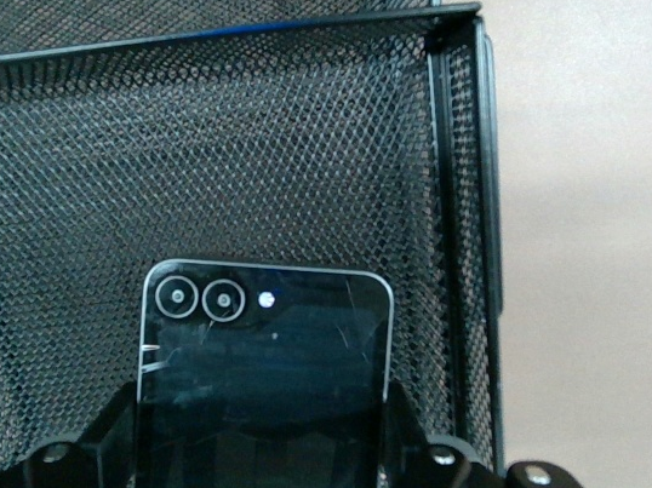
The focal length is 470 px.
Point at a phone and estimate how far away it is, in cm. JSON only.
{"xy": [263, 359], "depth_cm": 14.1}
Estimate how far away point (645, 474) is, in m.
0.303
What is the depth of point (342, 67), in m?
0.257
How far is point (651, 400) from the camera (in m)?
0.294
